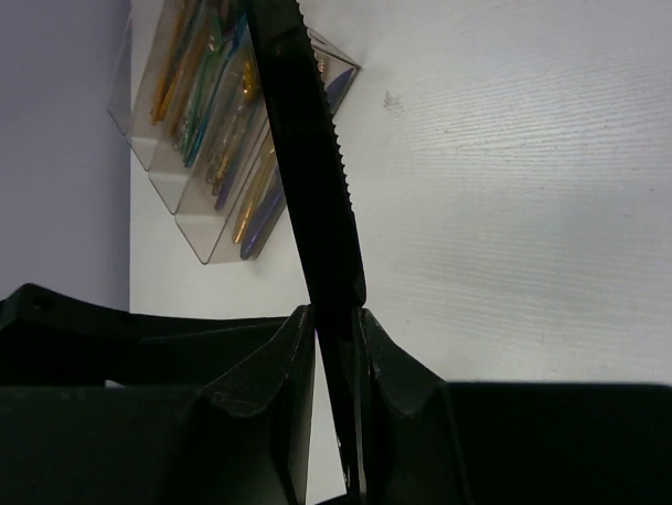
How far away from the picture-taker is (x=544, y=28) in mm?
265

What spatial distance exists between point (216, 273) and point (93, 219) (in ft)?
0.96

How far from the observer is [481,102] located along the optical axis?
292mm

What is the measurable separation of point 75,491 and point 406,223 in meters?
0.32

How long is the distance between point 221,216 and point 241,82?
147 mm

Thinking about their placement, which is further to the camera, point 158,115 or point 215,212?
point 158,115

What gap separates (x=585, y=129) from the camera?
0.825ft

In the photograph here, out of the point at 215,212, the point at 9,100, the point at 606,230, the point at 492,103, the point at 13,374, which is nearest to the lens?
the point at 13,374

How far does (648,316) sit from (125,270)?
704 millimetres

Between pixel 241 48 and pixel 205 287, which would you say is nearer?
pixel 241 48

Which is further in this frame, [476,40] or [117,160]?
[117,160]

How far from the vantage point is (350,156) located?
371mm

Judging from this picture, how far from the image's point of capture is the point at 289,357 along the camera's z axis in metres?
0.10

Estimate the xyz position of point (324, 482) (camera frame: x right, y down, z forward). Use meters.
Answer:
(-0.010, 0.214, 0.401)

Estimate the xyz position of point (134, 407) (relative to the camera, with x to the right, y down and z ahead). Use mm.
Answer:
(-16, 12, 33)

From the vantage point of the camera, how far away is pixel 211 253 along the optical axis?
0.43m

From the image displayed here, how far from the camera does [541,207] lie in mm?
269

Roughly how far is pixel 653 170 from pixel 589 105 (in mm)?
51

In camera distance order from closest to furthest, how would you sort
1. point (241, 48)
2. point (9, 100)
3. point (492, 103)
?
1. point (492, 103)
2. point (241, 48)
3. point (9, 100)

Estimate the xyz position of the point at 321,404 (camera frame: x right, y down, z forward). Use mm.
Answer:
(-13, 141, 400)

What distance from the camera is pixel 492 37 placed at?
286 mm

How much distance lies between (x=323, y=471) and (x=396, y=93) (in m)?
0.34

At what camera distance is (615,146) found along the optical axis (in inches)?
9.52
